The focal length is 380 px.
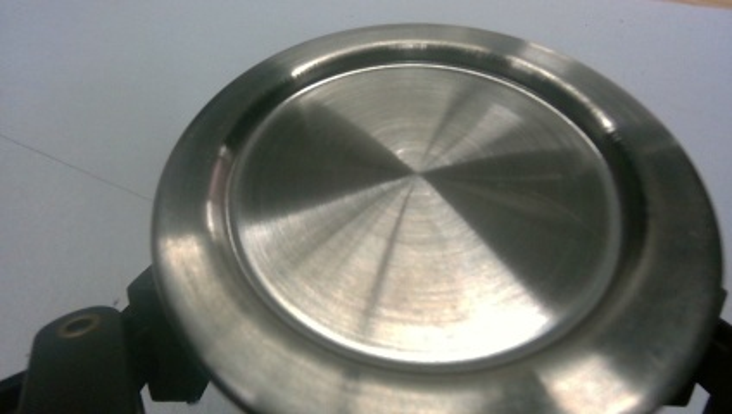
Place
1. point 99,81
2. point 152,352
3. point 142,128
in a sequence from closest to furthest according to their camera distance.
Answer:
1. point 152,352
2. point 142,128
3. point 99,81

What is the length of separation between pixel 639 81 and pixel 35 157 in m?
0.365

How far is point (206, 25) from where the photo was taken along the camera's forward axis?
0.972ft

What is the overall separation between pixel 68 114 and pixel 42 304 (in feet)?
0.439

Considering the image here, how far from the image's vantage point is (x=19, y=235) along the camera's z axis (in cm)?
18.1

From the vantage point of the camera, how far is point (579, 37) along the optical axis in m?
0.266

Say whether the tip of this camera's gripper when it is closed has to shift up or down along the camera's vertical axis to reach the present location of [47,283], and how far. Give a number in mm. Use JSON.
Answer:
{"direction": "down", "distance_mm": 28}

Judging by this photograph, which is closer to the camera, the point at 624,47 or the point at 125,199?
the point at 125,199

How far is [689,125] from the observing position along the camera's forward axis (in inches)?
8.25

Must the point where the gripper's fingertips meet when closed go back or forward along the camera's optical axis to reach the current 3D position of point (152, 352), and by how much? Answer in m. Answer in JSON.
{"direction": "back", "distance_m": 0.042}

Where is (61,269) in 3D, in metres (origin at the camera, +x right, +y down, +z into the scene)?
(-0.138, 0.029, 0.169)

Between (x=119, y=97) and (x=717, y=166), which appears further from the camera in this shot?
(x=119, y=97)

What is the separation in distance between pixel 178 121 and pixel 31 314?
4.85 inches

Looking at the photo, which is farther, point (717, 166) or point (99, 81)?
point (99, 81)

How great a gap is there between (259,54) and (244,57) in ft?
0.037

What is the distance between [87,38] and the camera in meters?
0.288

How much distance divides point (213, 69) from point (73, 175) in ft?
0.358

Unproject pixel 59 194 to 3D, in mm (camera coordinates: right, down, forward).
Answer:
(-161, -7, 196)

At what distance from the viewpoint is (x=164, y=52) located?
0.899ft

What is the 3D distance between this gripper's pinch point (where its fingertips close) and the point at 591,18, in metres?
0.277

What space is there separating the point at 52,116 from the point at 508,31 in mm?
312

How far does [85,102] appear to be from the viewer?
0.790ft

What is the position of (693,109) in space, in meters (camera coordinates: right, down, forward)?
(0.191, -0.057, 0.217)

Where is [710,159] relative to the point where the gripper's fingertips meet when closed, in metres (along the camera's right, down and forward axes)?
(0.171, -0.031, 0.082)

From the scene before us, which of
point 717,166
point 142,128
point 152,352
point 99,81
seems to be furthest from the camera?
point 99,81

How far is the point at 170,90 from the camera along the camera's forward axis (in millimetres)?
245

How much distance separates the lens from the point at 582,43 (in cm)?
26.0
